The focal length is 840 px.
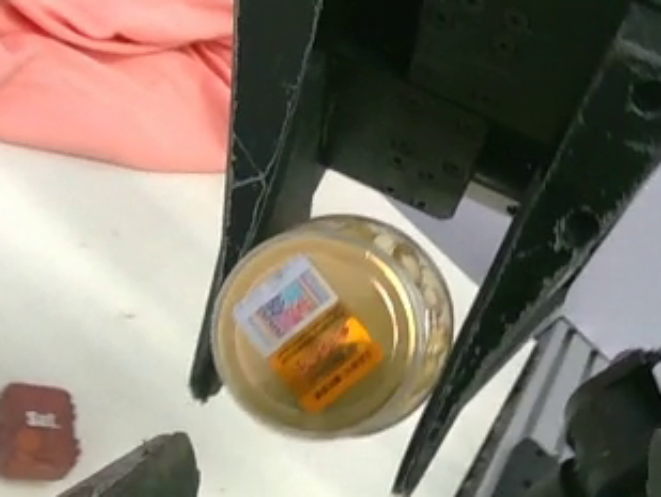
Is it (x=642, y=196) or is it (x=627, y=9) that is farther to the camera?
(x=642, y=196)

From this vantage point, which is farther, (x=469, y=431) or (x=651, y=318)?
(x=651, y=318)

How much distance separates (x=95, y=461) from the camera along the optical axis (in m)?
0.38

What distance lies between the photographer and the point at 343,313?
0.15 metres

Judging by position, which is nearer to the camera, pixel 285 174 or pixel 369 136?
pixel 285 174

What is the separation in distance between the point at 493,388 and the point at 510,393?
0.063 feet

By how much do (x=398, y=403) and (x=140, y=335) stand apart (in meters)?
0.32

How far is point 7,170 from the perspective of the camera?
483 mm

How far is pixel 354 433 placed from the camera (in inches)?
6.10

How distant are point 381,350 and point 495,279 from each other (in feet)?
0.14

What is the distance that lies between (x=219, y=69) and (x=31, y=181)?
18.9 centimetres

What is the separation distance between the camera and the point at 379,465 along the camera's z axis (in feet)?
1.58

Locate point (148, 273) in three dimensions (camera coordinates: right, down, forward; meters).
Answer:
(-0.101, 0.015, 0.488)

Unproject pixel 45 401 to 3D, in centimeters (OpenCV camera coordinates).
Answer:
(-11.8, 6.4, 35.7)

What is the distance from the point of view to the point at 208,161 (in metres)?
0.59

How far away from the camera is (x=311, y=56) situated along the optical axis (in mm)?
181

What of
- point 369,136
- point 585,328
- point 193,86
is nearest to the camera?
point 369,136

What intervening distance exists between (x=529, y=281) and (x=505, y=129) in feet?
0.14

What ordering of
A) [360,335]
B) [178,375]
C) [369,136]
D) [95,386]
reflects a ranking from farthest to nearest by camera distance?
[178,375], [95,386], [369,136], [360,335]

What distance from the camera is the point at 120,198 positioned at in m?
0.52

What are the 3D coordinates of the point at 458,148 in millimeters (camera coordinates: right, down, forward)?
(33, -25, 213)

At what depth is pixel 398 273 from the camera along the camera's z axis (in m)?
0.16
